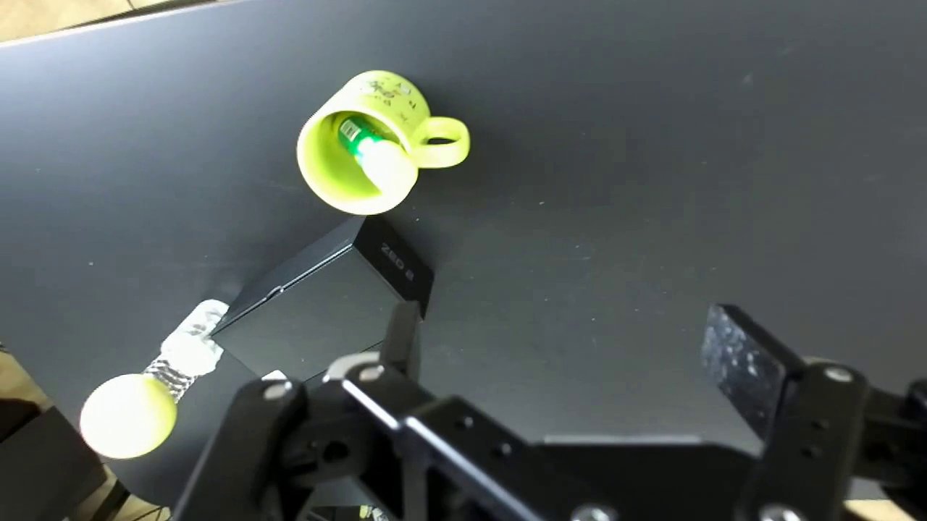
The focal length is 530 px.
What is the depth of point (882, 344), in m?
0.553
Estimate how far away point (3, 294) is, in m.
0.632
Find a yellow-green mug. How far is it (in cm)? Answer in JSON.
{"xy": [381, 96], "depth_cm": 38.9}
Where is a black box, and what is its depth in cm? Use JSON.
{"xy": [307, 315], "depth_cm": 49.7}
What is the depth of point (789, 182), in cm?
46.5
